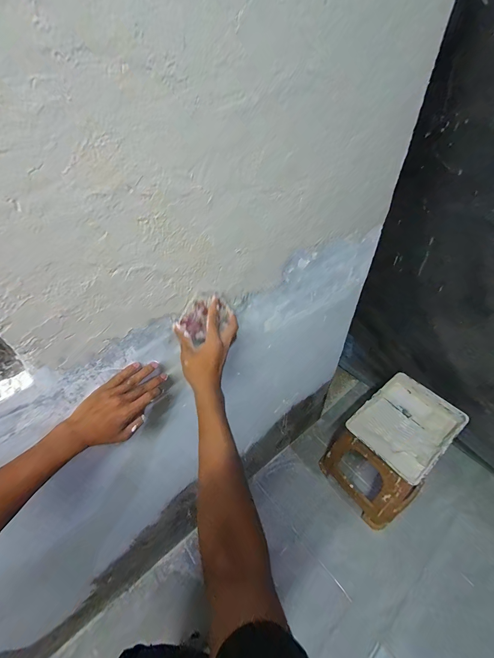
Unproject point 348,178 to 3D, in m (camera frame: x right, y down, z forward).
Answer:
(0.210, -0.312, 0.579)

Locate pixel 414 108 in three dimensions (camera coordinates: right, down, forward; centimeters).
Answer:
(34.7, -45.9, 57.9)

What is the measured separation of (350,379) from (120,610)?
150.3 cm

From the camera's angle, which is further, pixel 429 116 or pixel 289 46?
pixel 429 116

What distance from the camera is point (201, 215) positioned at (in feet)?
1.381

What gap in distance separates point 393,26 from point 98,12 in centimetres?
47.0

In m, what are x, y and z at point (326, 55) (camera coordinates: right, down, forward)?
(0.116, -0.399, 0.406)

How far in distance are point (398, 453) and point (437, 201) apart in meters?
0.798

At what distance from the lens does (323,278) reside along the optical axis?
73.9 cm

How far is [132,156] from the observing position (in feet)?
1.059

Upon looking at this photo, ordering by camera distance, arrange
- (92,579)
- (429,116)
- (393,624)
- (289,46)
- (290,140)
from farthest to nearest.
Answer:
(393,624) > (92,579) > (429,116) > (290,140) > (289,46)

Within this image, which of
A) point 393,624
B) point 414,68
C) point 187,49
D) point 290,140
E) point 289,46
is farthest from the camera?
point 393,624

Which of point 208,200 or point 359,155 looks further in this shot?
point 359,155

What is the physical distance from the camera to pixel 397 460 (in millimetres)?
945

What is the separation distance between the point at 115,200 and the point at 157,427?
493mm

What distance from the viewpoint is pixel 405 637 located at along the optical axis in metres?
1.002

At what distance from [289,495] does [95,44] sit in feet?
4.872

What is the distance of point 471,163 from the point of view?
64.0 centimetres

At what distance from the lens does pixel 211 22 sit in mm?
305

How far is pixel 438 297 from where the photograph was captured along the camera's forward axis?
1015 mm

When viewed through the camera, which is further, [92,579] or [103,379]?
[92,579]

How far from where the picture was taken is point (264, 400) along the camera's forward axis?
3.129ft

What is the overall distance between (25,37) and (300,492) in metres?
1.528
